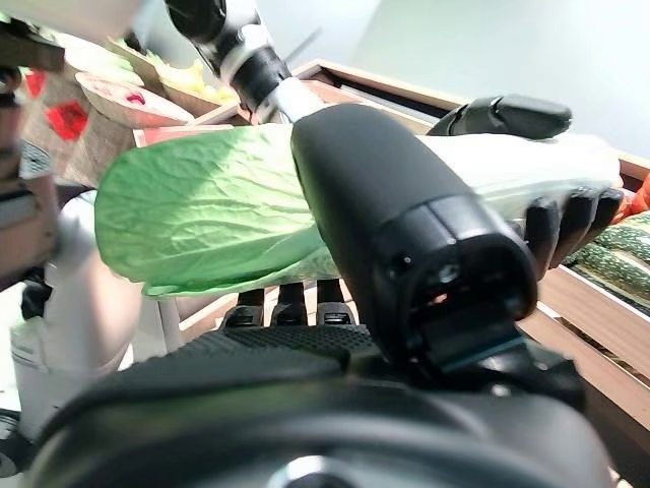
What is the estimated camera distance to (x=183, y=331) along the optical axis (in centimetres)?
54.2

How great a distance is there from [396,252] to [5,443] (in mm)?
489

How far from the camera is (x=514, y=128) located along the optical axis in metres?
0.198

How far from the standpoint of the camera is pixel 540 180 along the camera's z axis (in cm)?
16.9

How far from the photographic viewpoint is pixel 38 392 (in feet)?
0.841

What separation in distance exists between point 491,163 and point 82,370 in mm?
331

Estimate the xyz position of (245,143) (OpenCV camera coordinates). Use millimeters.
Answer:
(-32, -41, 132)

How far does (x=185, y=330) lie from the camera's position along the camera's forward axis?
1.783 feet

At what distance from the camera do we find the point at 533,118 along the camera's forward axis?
190 mm

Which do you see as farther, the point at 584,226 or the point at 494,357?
the point at 584,226

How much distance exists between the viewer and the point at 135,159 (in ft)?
0.402

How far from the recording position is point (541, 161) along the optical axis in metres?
0.171

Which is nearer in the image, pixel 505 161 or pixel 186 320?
pixel 505 161

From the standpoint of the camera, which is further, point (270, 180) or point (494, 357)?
point (270, 180)

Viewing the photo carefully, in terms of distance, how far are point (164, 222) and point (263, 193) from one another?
0.134 ft

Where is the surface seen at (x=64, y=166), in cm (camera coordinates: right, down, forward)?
(-81.7, -23.1, 98.0)
